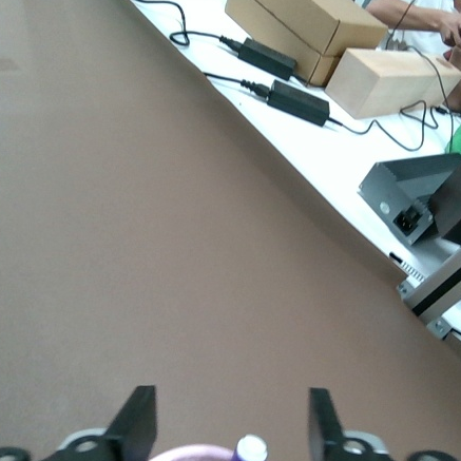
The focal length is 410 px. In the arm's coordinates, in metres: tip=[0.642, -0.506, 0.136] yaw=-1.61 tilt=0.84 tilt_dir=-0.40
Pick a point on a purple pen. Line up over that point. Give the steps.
Purple pen: pixel (250, 454)
Spot straight below the gripper: (190, 449)
Offset right in the picture ~ 0.008 m
Offset up in the picture ~ -0.018 m
Picture right, in the arm's axes = (cos(yaw), sin(yaw)) = (cos(-1.61), sin(-1.61)) = (-0.039, -0.999)
Picture up, in the arm's axes = (-sin(yaw), cos(yaw)) = (0.999, -0.039)
Move = offset right * picture right + offset up * picture up = 0.008 * (-0.039, -0.999) + (-0.018) * (0.999, -0.039) = (-0.018, -0.007) m
Target = tip + move = (0.642, -0.506) + (-0.018, -0.007) = (0.624, -0.513) m
Length of the move = sqrt((-0.018)**2 + (-0.007)**2) = 0.019 m
Lined up already (within 0.02 m)? 0.019 < 0.02, so yes
